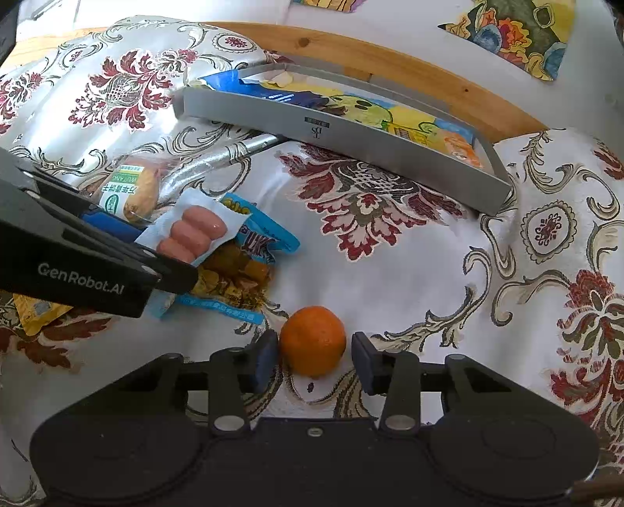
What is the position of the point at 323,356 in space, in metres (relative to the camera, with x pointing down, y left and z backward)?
(0.044, -0.004, -0.141)

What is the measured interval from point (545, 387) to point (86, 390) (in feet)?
0.753

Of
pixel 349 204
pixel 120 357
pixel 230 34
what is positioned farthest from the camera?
pixel 230 34

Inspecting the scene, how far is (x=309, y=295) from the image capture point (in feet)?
0.609

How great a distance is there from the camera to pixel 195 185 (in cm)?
20.4

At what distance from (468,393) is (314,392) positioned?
9.4cm

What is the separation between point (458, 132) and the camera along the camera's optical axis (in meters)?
0.377

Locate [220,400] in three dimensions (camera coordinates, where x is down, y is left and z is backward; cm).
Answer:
(3.2, 2.3, -6.3)

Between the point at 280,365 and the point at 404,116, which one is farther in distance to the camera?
the point at 404,116

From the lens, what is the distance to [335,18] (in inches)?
15.58

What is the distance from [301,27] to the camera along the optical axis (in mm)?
381

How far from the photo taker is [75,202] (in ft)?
0.394

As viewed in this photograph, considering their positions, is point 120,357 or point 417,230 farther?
point 417,230

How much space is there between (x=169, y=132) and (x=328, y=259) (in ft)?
0.822

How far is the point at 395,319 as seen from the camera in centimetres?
18.1

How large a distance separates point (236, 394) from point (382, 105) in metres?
0.453

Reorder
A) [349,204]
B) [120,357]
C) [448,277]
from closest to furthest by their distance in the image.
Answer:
[120,357]
[448,277]
[349,204]

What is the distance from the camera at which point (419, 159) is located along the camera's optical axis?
221mm

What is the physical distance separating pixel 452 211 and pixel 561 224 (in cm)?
10.6

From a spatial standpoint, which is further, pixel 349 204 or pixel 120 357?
pixel 349 204

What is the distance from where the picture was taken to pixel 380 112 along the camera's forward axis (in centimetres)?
37.9

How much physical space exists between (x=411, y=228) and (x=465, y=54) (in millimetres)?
433

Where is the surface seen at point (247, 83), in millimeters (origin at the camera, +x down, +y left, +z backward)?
(-252, 93, -333)
